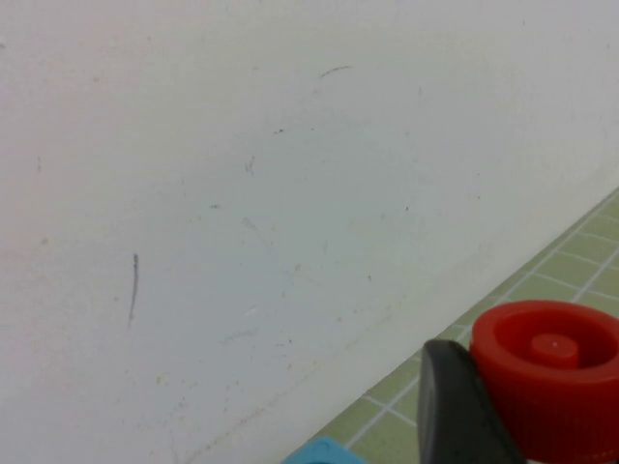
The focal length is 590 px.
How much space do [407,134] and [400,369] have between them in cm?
15.2

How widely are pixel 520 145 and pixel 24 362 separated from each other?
14.40 inches

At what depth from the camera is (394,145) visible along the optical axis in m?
0.341

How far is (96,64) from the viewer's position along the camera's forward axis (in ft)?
0.680

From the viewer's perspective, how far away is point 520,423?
3.74 inches

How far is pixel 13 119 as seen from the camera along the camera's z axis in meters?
0.192

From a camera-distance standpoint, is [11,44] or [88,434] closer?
[11,44]

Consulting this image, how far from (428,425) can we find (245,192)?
0.198 meters

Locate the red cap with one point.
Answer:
[551,372]

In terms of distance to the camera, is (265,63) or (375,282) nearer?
(265,63)

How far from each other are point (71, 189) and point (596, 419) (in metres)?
0.182

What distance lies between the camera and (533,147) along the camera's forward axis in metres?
0.458

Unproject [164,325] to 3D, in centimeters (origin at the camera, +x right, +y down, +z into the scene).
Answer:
(-6.3, 3.7, 25.3)

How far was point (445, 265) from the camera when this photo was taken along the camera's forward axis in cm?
41.0

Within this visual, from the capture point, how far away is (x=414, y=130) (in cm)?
35.0

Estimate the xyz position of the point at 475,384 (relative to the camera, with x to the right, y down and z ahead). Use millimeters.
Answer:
(26, 23, 94)

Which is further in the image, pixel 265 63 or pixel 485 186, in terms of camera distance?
pixel 485 186

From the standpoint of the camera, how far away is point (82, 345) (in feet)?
0.746
